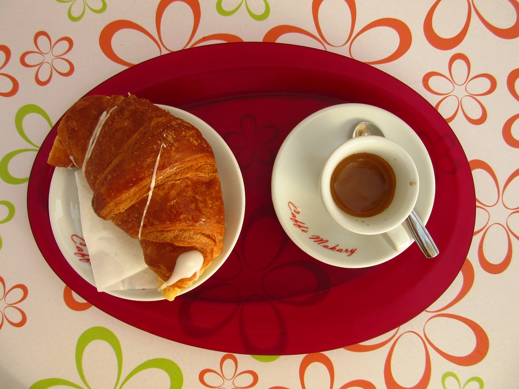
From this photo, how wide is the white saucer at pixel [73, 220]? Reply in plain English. Somewhere near 145 mm.
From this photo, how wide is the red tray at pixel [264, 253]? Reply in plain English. Somewhere near 250 mm.
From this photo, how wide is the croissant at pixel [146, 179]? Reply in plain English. Somewhere near 86 mm.
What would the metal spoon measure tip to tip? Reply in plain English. Looks like 107 mm.
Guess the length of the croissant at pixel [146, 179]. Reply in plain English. Looks like 136 mm.
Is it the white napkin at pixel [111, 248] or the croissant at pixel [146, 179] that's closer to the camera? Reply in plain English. The croissant sits closer.
